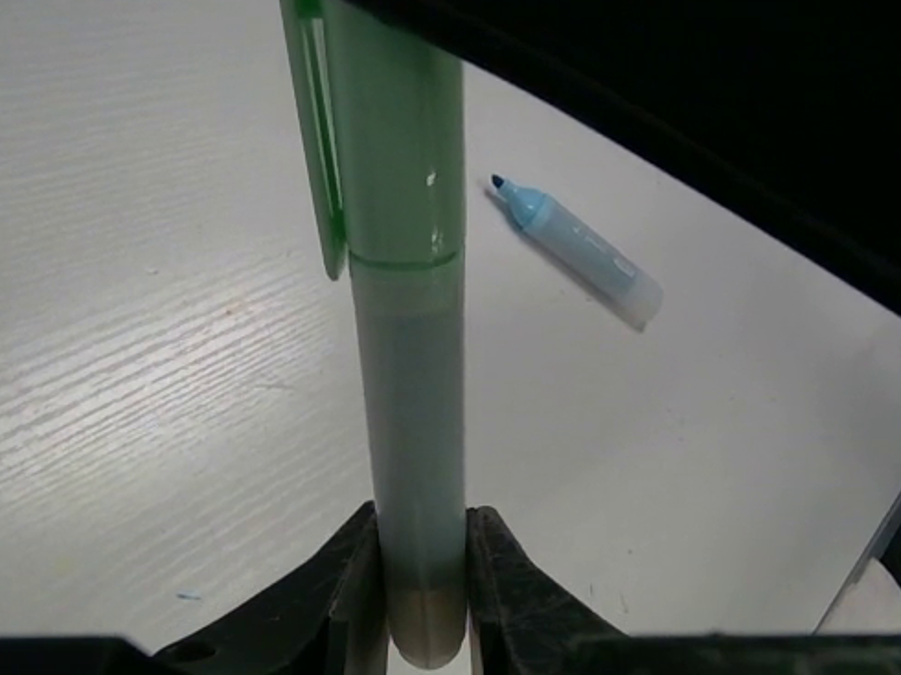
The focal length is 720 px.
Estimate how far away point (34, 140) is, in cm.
24.2
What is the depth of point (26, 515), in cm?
20.4
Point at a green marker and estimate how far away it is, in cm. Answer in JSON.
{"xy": [381, 105], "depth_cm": 7.8}
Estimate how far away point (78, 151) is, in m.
0.25
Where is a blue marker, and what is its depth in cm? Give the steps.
Pixel: (559, 234)
Edges: (491, 177), (655, 314)
Size in the image = sqrt((655 - 491)^2 + (314 - 177)^2) = 214 px
Actual size ≈ 10.7 cm
Depth = focal length * actual size / size in the image = 720 * 10.7 / 214 = 36.0 cm
